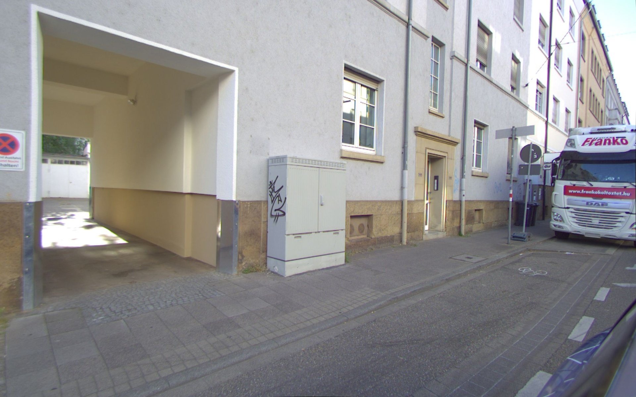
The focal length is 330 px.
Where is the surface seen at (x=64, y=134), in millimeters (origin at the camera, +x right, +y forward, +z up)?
(-9203, 12160, 2140)

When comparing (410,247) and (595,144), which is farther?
(595,144)

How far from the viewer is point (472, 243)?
8699 millimetres

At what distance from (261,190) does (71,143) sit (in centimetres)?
4158

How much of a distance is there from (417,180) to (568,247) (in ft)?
14.9

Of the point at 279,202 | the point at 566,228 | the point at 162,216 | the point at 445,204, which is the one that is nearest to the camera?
the point at 279,202

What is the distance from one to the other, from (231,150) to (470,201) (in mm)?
9015

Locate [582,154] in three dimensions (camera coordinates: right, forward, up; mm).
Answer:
(8513, 10432, 1225)

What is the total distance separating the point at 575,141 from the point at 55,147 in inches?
1749

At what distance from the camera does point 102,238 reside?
7843mm

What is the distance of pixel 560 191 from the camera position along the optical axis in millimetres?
10776

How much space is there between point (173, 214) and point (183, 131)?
68.0 inches

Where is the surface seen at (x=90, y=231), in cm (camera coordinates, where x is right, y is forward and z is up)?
(-621, 913, -97)

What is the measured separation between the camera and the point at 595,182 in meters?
10.1

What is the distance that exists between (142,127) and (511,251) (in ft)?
30.9

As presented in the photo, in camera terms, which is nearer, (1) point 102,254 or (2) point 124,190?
(1) point 102,254

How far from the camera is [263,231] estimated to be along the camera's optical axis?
17.8 feet

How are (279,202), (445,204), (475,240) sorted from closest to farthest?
(279,202) < (475,240) < (445,204)

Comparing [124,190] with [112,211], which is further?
[112,211]

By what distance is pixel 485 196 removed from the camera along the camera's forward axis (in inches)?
478

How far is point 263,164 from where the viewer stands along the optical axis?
5.48 meters

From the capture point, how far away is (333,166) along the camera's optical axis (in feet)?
19.0

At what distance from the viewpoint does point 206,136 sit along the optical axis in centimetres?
579
